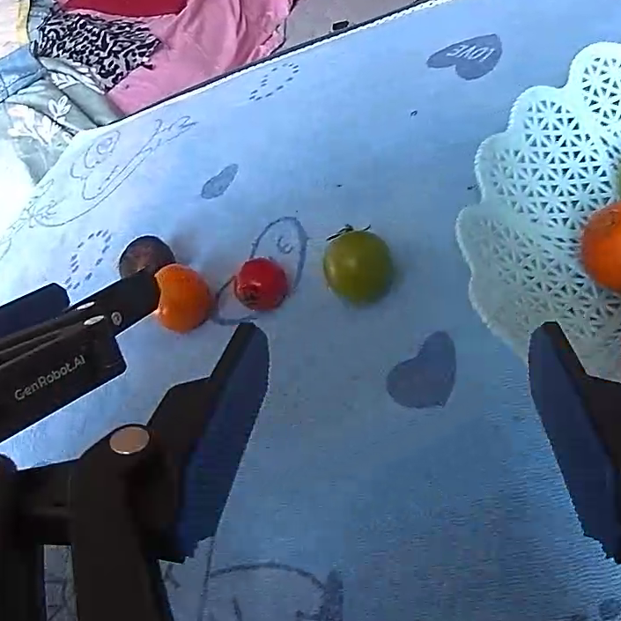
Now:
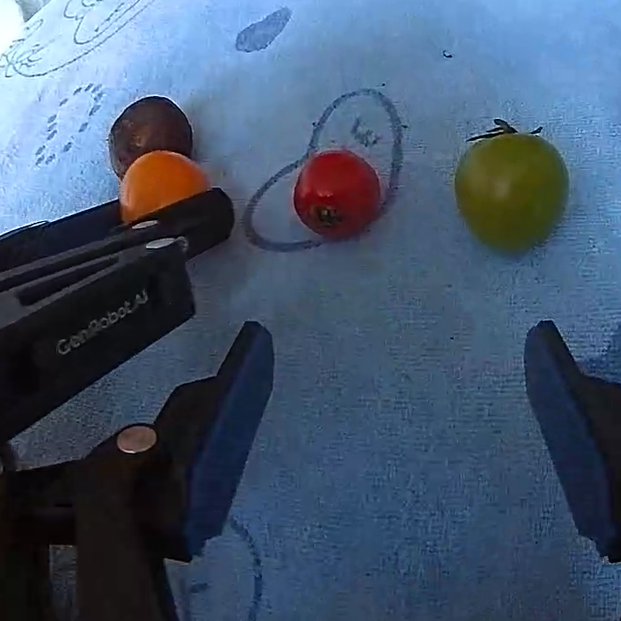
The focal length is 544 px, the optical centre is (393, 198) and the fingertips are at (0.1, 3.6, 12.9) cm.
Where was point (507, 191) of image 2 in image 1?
[355, 267]
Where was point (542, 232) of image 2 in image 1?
[383, 289]
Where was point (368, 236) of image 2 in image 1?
[281, 307]
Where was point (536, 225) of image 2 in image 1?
[377, 285]
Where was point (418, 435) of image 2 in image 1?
[300, 418]
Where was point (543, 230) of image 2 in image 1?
[384, 287]
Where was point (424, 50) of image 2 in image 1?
[323, 184]
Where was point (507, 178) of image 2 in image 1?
[353, 259]
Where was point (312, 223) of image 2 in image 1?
[246, 304]
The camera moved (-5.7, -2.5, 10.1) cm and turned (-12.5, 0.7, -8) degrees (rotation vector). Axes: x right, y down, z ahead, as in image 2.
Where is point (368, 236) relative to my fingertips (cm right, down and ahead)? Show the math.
In image 1: (281, 307)
Lens distortion: small
Without the rotation = (281, 307) rotated by (12.5, -0.7, 8) degrees = (270, 171)
Shift in x = 270 - 368 = -98 px
Pixels from centre = 270 - 393 = -123 px
Depth = (focal length × move right - pixels from centre × move ahead) / shift = (544 × (-5.7) - (-123) × 10.1) / (-98) = (-3100.8 - (-1242.3)) / (-98) = -1858.5 / (-98) = 19.0 cm
Right of the camera = (x - centre x) × depth / focal length = (368 - 393) × 19.0 / 544 = -0.9 cm
Down from the camera = (y - centre y) × depth / focal length = (236 - 198) × 19.0 / 544 = 1.3 cm
From the fingertips = (right, down, depth) - fingertips = (-0.9, 1.3, 19.0) - (0.1, 3.6, 12.9) = (-1.0, -2.3, 6.1) cm
Between the fingers? no
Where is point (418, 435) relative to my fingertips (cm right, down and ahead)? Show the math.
In image 1: (300, 418)
Lens distortion: large, but it mostly cancels out here
Without the rotation = (300, 418) rotated by (12.5, -0.7, 8) degrees = (279, 276)
Shift in y = 276 - 435 = -159 px
Pixels from centre = 276 - 198 = 78 px
Depth = (focal length × move down - pixels from centre × move ahead) / shift = (544 × (-2.5) - 78 × 10.1) / (-159) = (-1360 - 787.8) / (-159) = -2147.8 / (-159) = 13.5 cm
Right of the camera ≈ 0.7 cm
Down from the camera ≈ 6.3 cm
From the fingertips = (right, down, depth) - fingertips = (0.7, 6.3, 13.5) - (0.1, 3.6, 12.9) = (0.6, 2.7, 0.6) cm
Between the fingers? no
